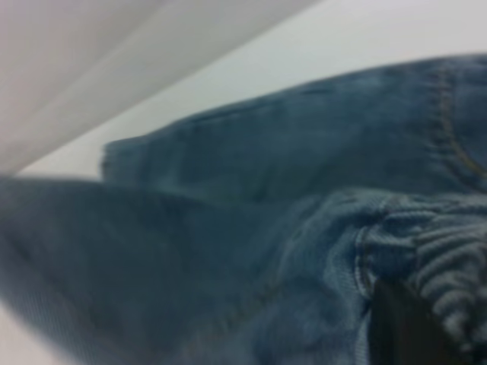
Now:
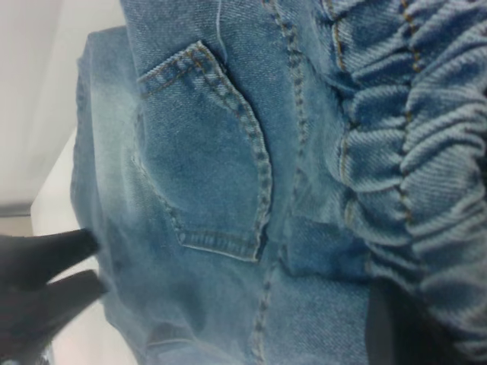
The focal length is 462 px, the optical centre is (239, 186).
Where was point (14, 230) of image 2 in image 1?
out of view
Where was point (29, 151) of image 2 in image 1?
[20, 133]
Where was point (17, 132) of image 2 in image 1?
[23, 110]
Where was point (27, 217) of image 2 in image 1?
out of view
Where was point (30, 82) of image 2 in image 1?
[75, 66]
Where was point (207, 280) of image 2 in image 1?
[289, 297]
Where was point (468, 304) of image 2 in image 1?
on the gripper
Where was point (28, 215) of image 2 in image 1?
out of view
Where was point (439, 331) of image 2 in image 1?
on the gripper
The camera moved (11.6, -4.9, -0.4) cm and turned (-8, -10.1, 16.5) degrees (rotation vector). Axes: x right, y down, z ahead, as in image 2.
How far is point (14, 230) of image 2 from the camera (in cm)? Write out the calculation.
Match in image 1: out of view, so can't triangulate
Estimated depth ≈ 109.8 cm
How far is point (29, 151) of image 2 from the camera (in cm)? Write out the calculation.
Match in image 1: (20, 133)
Lens distortion: small
Corrected for the turn = (20, 133) rotated by (8, 10.1, -16.5) degrees = (95, 123)
Parallax in x = 95 - 29 = 66 px
Pixels from centre = 95 - 239 = -144 px
Depth = (focal length * move right - pixels from centre * move ahead) / parallax = (462 * 11.6 - (-144) * (-0.4)) / 66 = (5359.2 - 57.6) / 66 = 5301.6 / 66 = 80.3 cm
